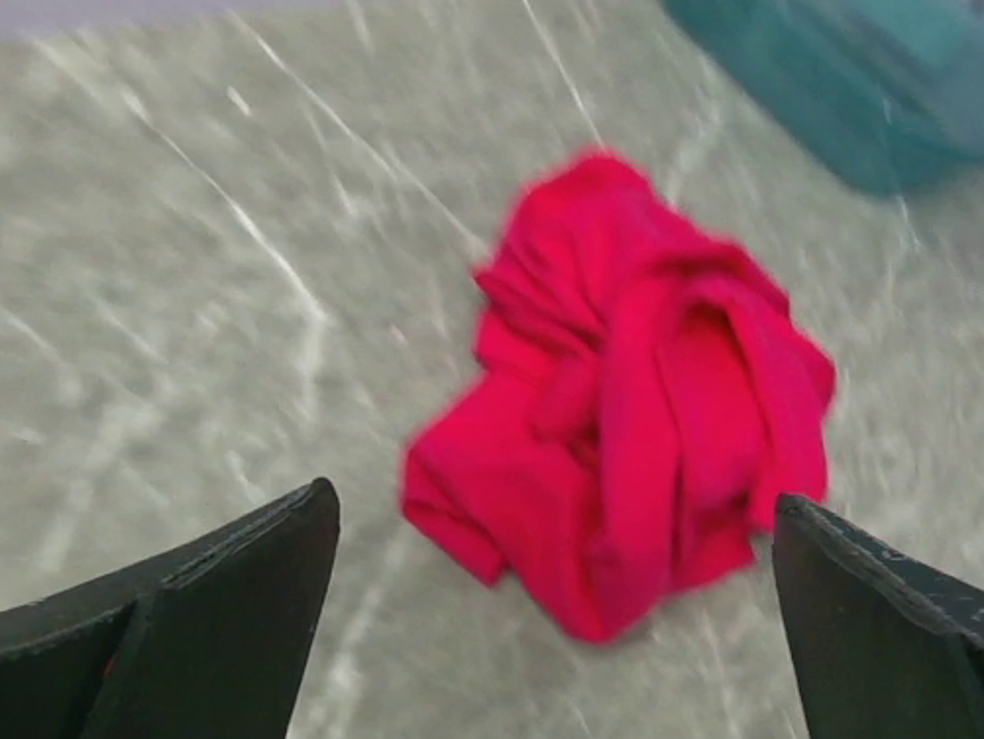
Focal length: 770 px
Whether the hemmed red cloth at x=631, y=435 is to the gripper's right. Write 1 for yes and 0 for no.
1
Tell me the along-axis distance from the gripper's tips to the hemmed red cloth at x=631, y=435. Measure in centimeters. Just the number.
12.2
